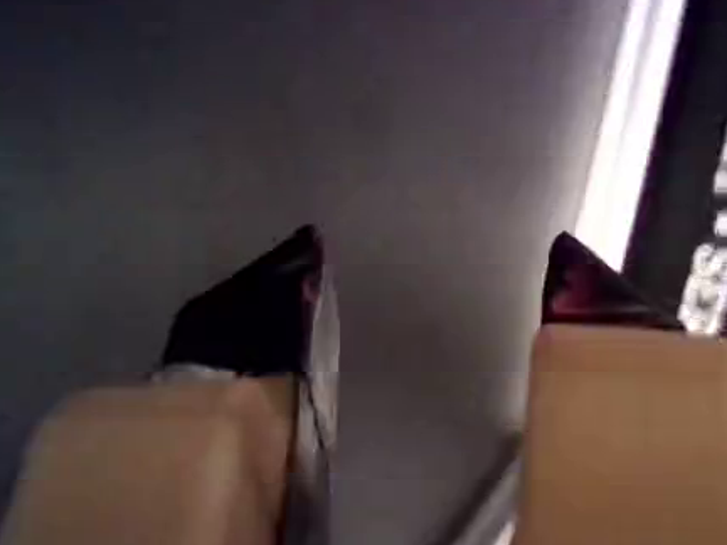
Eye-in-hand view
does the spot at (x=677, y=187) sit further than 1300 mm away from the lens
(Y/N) N
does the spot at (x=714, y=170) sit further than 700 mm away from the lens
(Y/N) N
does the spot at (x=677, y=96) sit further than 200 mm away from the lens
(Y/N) Y
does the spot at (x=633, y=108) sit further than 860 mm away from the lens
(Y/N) N
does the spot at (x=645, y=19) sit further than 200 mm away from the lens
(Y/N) Y
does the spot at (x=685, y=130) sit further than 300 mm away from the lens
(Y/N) Y
